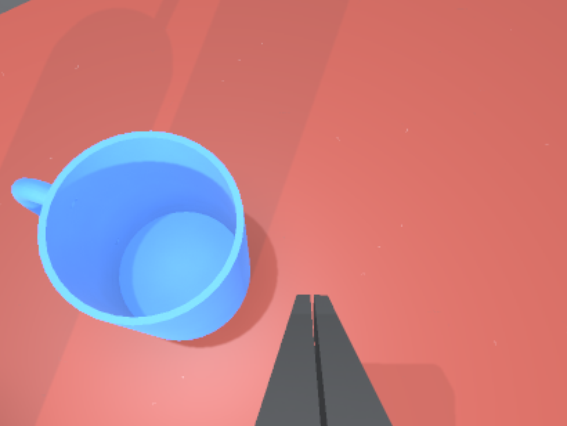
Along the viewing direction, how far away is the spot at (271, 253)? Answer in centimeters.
31.3cm
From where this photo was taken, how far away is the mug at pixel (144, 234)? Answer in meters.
0.309m
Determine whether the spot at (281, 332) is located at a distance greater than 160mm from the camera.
yes
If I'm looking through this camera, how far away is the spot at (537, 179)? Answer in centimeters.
33.5cm
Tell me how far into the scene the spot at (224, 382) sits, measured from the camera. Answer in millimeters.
289mm
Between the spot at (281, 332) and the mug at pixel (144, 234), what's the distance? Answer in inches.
4.1in
